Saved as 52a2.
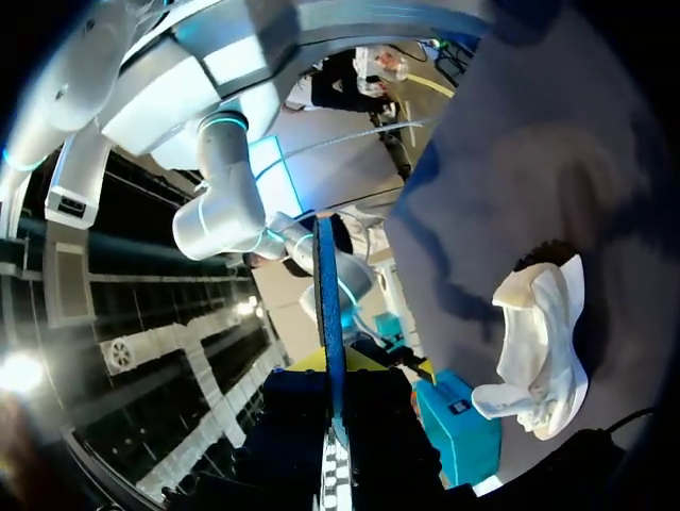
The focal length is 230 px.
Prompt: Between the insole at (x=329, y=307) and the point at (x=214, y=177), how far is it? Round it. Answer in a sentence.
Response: They're about 15 in apart.

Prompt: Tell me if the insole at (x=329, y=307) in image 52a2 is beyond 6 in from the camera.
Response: No

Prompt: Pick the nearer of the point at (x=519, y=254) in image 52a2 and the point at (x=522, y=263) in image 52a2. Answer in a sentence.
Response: The point at (x=522, y=263) in image 52a2 is nearer the lens.

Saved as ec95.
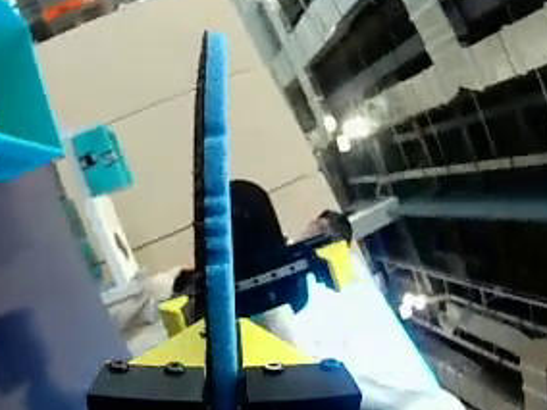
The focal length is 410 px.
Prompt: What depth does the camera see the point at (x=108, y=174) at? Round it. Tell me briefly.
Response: 66 in, roughly.

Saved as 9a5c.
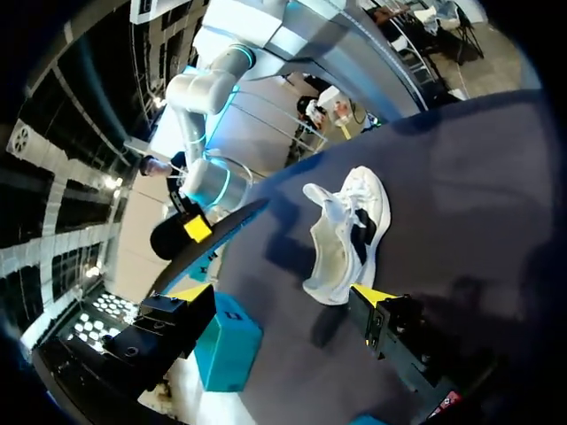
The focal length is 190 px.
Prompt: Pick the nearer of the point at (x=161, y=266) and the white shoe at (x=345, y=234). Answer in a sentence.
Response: The white shoe at (x=345, y=234) is closest.

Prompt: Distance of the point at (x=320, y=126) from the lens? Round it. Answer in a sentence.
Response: The point at (x=320, y=126) sits about 94 in away.

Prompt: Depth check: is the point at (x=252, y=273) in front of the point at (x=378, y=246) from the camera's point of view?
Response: No

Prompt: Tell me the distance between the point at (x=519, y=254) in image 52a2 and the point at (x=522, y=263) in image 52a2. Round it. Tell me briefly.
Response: Estimated: 4 in.

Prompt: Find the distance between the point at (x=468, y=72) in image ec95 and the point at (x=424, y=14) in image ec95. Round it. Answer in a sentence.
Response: My estimate is 35 in.

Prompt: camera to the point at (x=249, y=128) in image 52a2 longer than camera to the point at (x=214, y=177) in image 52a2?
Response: Yes

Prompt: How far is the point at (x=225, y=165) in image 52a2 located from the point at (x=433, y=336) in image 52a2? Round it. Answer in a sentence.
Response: It's about 34 in.

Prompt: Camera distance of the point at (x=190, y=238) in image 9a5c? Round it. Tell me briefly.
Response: About 11 in from the camera.

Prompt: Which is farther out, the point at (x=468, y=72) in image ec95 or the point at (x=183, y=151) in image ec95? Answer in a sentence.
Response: It would be the point at (x=468, y=72) in image ec95.

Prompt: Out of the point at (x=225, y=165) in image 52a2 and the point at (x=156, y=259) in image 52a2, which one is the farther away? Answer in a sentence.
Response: The point at (x=156, y=259) in image 52a2 is the more distant one.

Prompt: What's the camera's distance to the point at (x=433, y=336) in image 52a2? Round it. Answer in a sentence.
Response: That's 31 in.

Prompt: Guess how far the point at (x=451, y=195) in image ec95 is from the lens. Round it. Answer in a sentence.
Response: It's 213 in away.

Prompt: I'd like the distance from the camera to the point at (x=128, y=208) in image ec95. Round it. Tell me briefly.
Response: Depth: 91 in.

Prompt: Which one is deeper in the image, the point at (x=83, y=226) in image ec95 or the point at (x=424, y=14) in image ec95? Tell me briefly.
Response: The point at (x=424, y=14) in image ec95.

